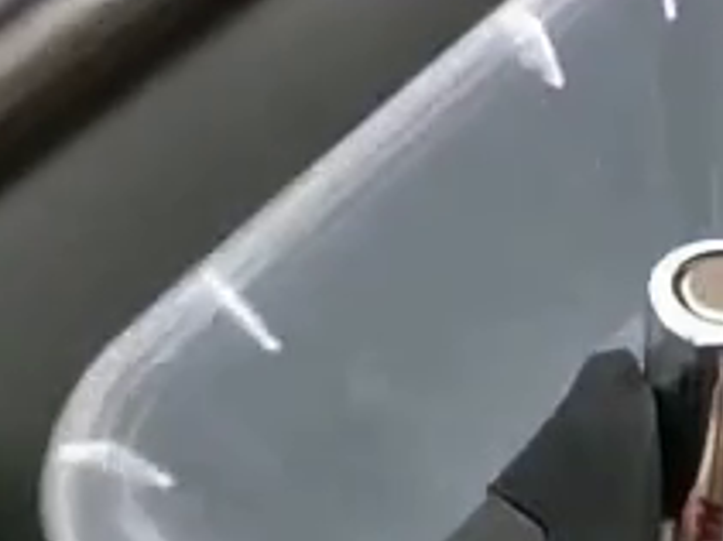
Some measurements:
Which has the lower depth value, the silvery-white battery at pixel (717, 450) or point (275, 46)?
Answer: The silvery-white battery at pixel (717, 450).
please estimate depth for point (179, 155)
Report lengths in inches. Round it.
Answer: 18 inches.
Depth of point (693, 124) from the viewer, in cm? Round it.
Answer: 30 centimetres.
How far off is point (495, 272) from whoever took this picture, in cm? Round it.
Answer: 28 centimetres.
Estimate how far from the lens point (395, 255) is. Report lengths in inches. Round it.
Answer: 10 inches.
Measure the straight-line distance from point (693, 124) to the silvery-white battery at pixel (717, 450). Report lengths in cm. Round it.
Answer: 22 centimetres.
